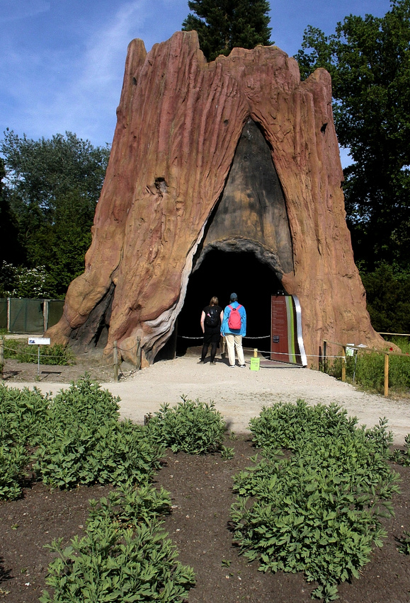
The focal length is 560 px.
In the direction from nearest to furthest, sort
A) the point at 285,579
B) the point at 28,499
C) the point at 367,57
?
the point at 285,579 → the point at 28,499 → the point at 367,57

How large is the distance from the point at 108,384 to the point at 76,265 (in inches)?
578

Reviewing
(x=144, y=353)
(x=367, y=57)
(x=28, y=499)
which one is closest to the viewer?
(x=28, y=499)

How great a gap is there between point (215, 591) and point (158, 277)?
9.75 m

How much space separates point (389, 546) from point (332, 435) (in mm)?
1920

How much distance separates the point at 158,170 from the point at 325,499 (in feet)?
35.2

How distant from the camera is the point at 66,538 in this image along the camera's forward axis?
14.0 feet

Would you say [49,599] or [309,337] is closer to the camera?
[49,599]

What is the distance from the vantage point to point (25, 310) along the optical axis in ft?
73.0

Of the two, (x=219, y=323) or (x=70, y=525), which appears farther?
(x=219, y=323)

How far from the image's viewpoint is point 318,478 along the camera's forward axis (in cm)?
414

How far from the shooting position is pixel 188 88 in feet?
44.8

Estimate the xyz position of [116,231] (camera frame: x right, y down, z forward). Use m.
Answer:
(-2.26, -1.81, 14.28)

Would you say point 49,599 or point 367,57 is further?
point 367,57

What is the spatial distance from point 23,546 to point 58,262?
70.1 feet

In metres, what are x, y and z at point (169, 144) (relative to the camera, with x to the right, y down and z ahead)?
(-0.86, -3.84, 13.48)

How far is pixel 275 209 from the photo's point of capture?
48.1ft

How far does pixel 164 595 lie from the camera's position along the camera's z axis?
3.30 meters

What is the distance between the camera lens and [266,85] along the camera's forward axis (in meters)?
14.4

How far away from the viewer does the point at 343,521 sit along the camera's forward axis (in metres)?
3.79

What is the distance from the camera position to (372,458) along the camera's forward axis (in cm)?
511

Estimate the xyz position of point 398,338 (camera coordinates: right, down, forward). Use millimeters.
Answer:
(6246, 1195, 18010)

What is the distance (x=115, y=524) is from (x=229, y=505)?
1128 mm
